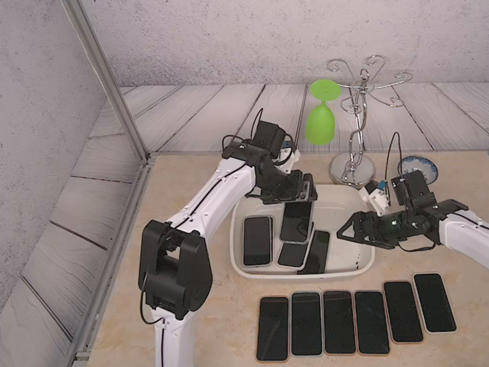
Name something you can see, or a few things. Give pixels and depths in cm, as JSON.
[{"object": "mint green case phone", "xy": [259, 238], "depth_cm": 98.3}, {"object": "blue purple case phone", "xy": [436, 305], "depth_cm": 90.1}, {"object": "pink case phone front", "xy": [369, 335], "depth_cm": 84.9}, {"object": "pink case phone", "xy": [313, 264], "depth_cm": 95.9}, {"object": "pink case phone behind", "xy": [337, 309], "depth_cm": 88.7}, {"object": "metal glass rack stand", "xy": [355, 169], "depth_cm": 117.4}]
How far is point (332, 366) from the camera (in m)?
0.818
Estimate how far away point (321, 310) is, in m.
0.885
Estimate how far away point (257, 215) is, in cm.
105.6
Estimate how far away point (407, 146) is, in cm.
126.2
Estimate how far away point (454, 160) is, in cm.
122.4
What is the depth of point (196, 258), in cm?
51.3
